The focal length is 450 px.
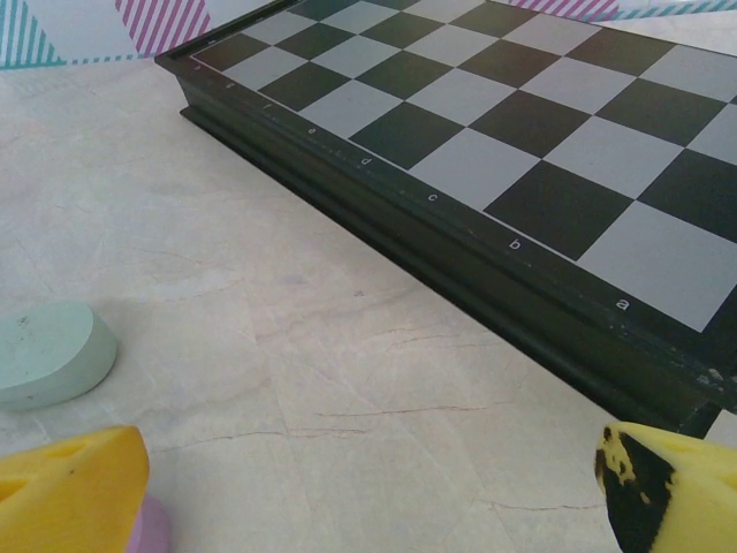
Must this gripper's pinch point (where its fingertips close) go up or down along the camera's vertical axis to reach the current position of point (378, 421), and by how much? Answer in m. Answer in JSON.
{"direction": "down", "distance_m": 0.019}

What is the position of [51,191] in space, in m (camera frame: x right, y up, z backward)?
(-0.206, 0.057, -0.296)

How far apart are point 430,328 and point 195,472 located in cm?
10.8

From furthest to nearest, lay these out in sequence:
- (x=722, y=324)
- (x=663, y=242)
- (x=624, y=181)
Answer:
(x=624, y=181) → (x=663, y=242) → (x=722, y=324)

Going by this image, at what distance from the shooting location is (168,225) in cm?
25.9

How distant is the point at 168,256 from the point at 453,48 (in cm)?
19.9

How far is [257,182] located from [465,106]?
128 millimetres

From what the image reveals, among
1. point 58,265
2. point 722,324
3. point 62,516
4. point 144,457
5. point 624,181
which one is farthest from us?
point 58,265

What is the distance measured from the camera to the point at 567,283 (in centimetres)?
14.9

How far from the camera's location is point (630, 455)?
0.082 m

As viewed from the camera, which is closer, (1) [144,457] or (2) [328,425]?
(1) [144,457]

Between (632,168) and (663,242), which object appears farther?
(632,168)

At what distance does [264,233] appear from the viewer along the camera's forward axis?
0.801ft

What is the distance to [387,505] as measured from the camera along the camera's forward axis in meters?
0.152

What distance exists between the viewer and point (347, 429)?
17.0cm

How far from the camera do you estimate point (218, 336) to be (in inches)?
8.07

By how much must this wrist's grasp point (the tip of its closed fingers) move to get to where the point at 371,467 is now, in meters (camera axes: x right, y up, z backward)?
(0.001, -0.032, -0.068)

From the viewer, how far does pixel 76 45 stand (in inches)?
17.56

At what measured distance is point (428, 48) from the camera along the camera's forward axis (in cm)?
26.4

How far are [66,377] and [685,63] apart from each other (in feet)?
1.036

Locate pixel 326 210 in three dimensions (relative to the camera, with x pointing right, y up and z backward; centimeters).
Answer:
(-2.0, 3.7, -24.5)

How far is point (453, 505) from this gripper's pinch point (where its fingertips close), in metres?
0.075

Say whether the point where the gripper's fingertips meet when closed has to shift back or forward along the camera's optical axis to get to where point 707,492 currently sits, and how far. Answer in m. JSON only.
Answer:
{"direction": "back", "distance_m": 0.029}

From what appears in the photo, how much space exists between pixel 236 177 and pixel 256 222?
47 mm

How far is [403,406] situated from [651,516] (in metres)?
0.103

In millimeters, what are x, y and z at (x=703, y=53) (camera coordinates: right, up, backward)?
(170, 112, -224)

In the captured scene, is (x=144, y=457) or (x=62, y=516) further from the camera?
(x=144, y=457)
